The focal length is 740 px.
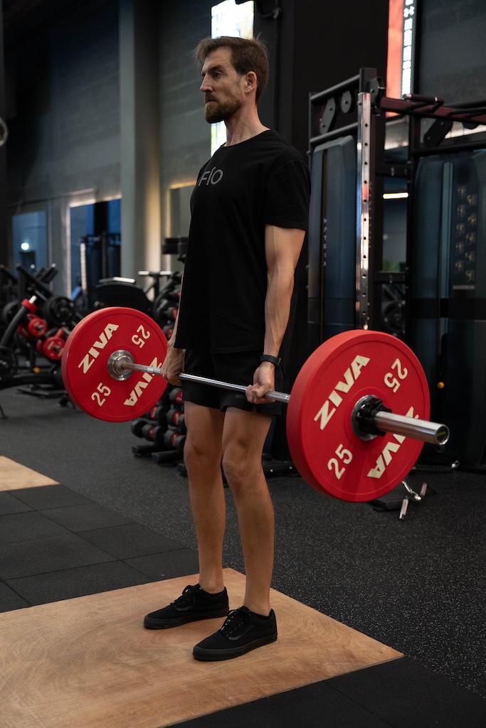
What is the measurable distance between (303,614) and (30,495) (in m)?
1.73

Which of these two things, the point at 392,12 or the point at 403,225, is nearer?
the point at 392,12

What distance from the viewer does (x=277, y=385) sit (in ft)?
5.60

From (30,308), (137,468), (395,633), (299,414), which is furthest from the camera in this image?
(30,308)

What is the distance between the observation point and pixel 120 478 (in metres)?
3.69

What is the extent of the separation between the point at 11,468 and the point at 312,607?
2166 mm

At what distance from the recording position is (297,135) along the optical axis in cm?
376

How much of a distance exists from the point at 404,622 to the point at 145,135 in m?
8.24

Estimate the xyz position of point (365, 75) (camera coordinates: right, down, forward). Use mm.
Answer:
(505, -1191, 3035)

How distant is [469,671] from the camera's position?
1.73m

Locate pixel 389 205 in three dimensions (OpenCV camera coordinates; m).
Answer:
(2.20, -2.39, 11.06)

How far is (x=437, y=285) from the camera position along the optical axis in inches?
151

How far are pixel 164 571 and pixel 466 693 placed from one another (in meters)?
1.05

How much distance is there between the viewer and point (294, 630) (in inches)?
72.9

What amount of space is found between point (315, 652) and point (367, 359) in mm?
748

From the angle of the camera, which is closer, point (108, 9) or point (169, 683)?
point (169, 683)

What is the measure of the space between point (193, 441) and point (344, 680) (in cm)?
65

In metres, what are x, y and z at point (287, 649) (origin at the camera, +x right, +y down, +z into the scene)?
(0.11, 0.68, 1.75)

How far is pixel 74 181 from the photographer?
1135cm

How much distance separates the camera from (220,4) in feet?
21.3

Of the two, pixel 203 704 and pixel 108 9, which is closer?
pixel 203 704

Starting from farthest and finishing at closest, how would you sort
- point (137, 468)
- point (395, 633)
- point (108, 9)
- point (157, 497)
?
point (108, 9), point (137, 468), point (157, 497), point (395, 633)

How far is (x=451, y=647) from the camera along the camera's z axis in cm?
186
